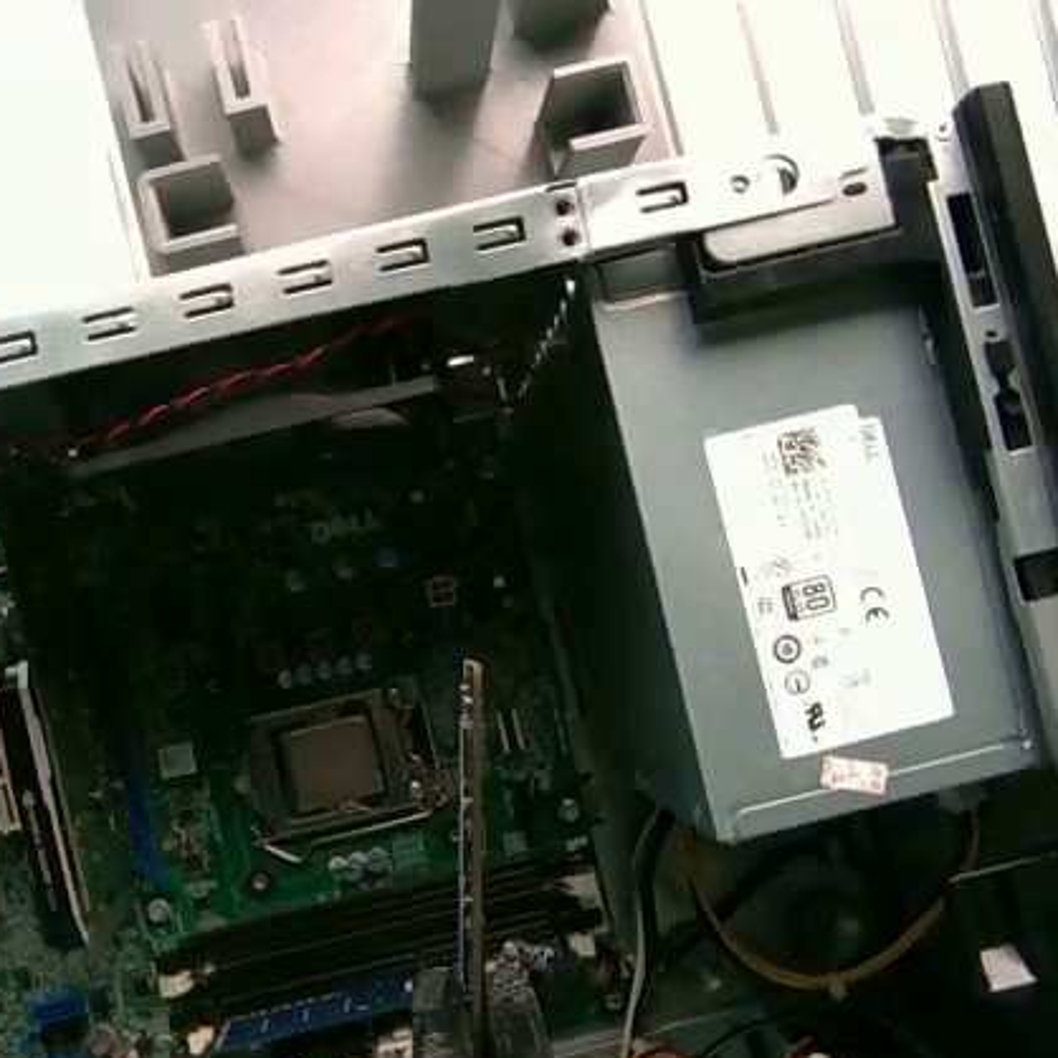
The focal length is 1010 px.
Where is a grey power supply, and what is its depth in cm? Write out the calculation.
Pixel: (818, 560)
Edge pixels: (726, 325), (829, 816)
Size in the image = sqrt((829 - 726)^2 + (816 - 325)^2) = 502 px
Physical size ≈ 11.8 cm
Distance = focal length * physical size / size in the image = 1010 * 11.8 / 502 = 23.7 cm
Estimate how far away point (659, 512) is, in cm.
23.5
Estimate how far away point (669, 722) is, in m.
0.255
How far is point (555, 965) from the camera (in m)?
0.366
